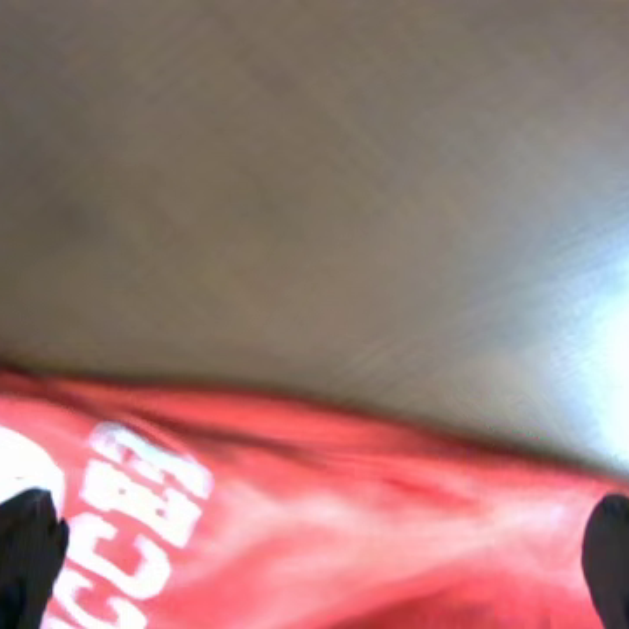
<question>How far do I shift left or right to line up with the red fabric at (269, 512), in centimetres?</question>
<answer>2.8 to the left</answer>
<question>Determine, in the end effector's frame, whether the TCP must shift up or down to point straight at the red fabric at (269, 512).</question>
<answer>down</answer>
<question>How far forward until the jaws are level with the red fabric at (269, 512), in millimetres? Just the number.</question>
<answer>152</answer>
